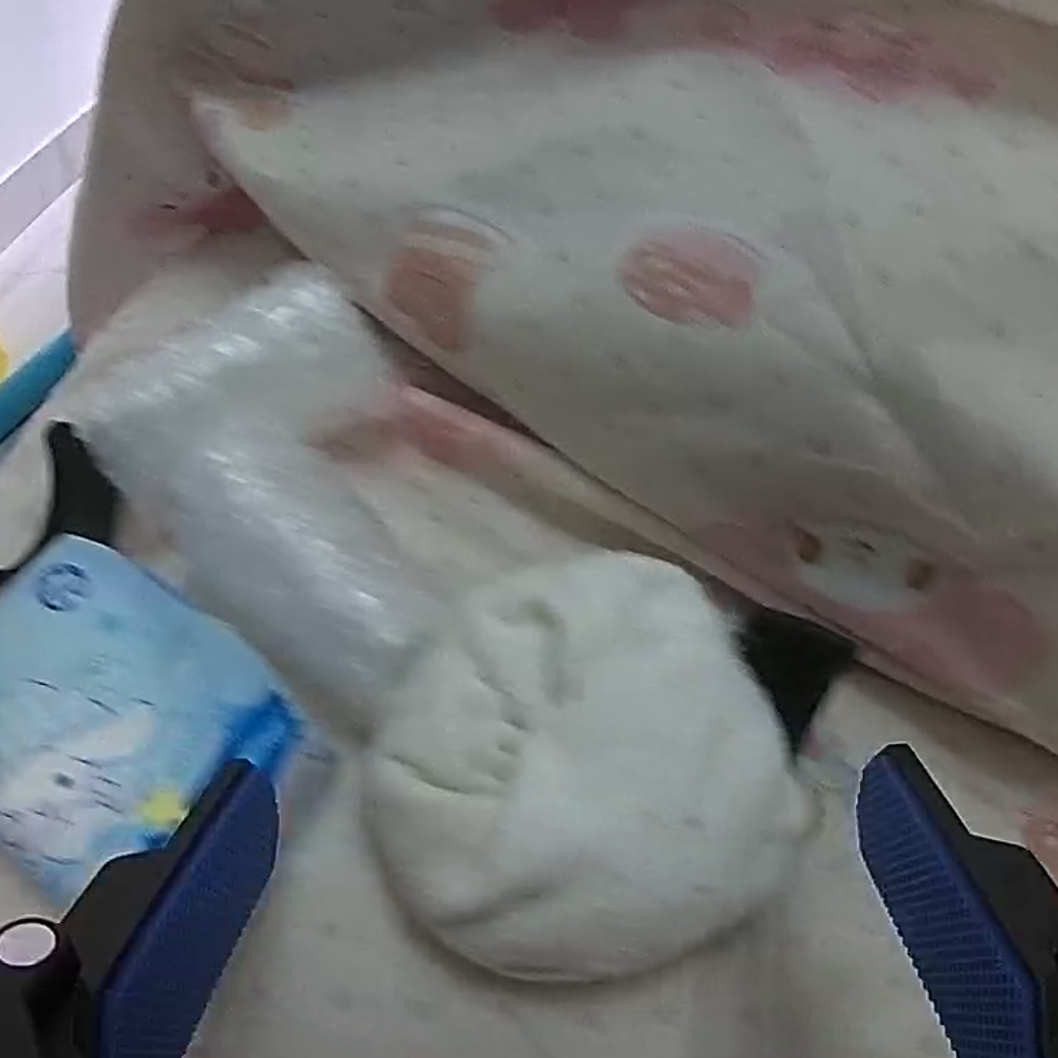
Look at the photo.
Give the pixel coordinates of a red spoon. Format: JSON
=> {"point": null}
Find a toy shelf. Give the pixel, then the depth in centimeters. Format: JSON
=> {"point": null, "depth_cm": null}
